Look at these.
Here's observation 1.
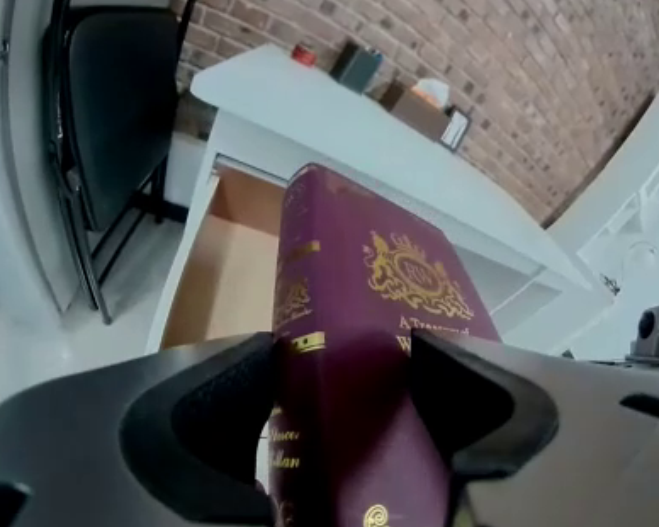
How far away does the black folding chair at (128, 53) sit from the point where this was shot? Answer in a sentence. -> The range from the camera to the black folding chair at (128, 53) is 0.282 m.
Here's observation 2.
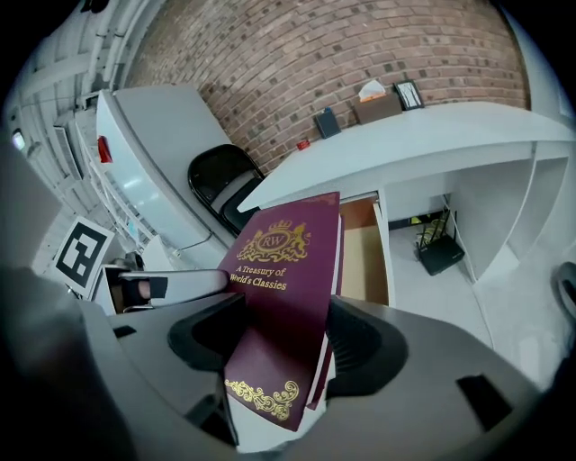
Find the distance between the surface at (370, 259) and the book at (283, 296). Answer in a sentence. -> Between the surface at (370, 259) and the book at (283, 296), the distance is 0.333 m.
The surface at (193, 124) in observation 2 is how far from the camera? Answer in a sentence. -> The surface at (193, 124) in observation 2 appears at a camera distance of 0.505 m.
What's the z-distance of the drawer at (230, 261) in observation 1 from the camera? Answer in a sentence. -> Looking through the camera, the drawer at (230, 261) in observation 1 is about 0.386 m away.
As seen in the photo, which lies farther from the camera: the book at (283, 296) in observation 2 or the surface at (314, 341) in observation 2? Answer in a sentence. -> Checking the book at (283, 296) in observation 2 against the surface at (314, 341) in observation 2, the farther from the camera turns out to be the book at (283, 296) in observation 2.
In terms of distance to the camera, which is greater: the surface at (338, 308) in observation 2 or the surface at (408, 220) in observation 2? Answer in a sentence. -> Of the surface at (338, 308) in observation 2 and the surface at (408, 220) in observation 2, the more remote from the camera is the surface at (408, 220) in observation 2.
